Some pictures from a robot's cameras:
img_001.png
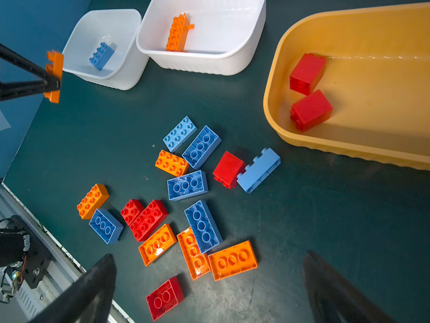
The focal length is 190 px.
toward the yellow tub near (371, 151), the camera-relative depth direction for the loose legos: closer
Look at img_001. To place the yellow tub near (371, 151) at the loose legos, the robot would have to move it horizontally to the left in the image.
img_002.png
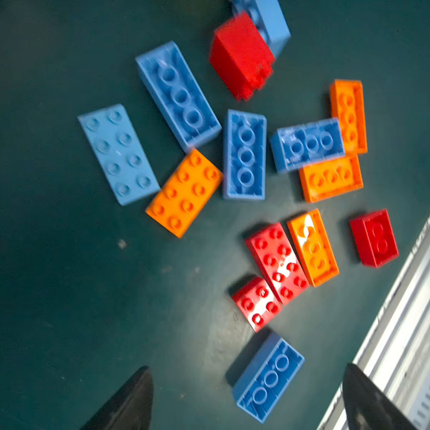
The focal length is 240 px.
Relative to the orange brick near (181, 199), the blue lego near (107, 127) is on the left in the image.
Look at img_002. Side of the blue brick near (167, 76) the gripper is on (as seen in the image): right
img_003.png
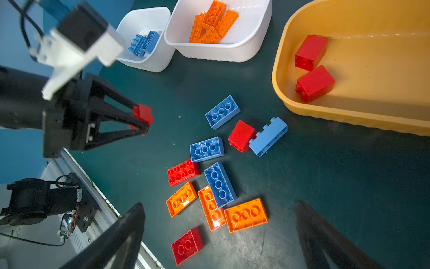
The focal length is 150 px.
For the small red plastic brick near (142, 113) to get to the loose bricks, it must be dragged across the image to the right.
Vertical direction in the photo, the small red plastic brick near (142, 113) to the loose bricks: down.
